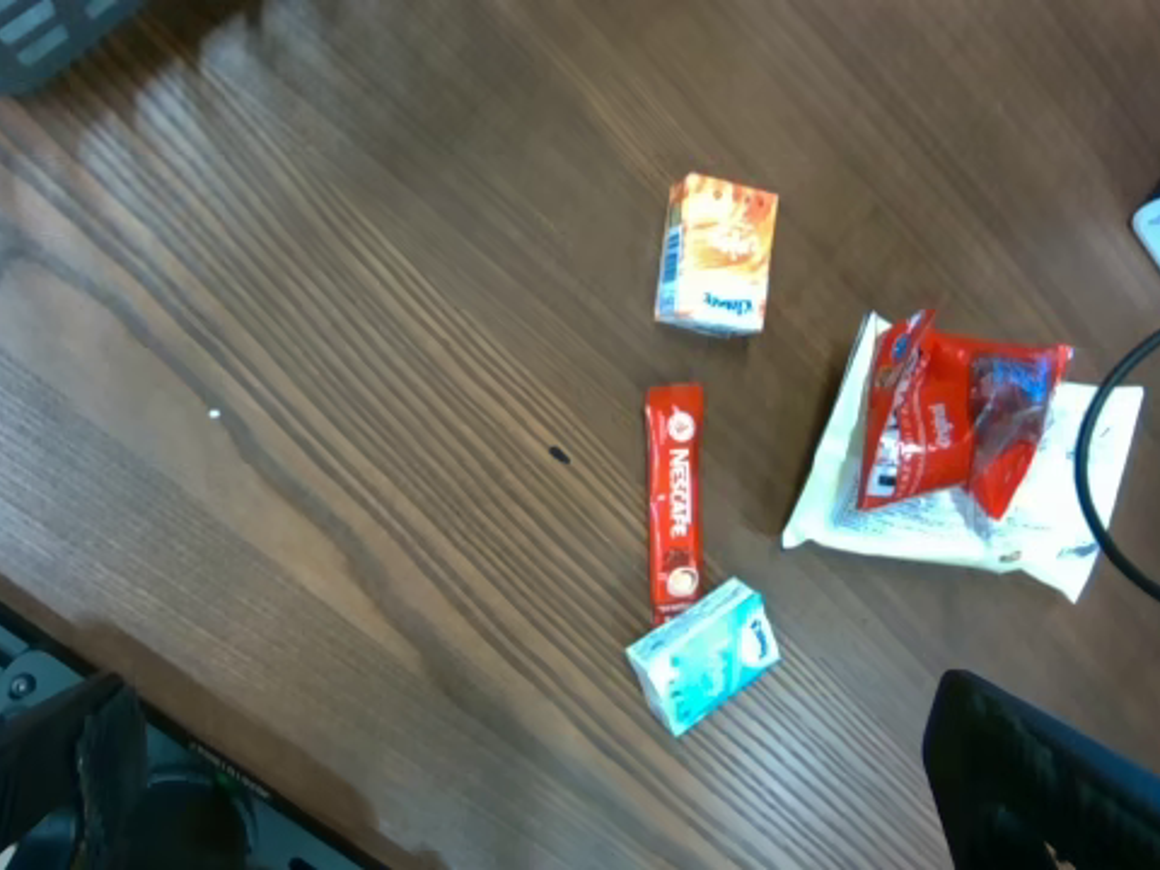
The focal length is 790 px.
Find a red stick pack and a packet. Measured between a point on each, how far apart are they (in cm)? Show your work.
Red stick pack: at (675, 402), depth ≈ 41.3 cm
Packet: at (718, 230), depth ≈ 39.7 cm
Gap across the image ≈ 8.9 cm
Depth gap = 41.3 - 39.7 = 1.6 cm
Straight-line distance = sqrt(gap across the image^2 + depth gap^2) = sqrt(8.9^2 + 1.6^2) = 9.0 cm
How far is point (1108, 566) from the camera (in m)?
0.524
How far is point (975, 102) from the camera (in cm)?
47.6
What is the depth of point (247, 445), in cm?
36.3
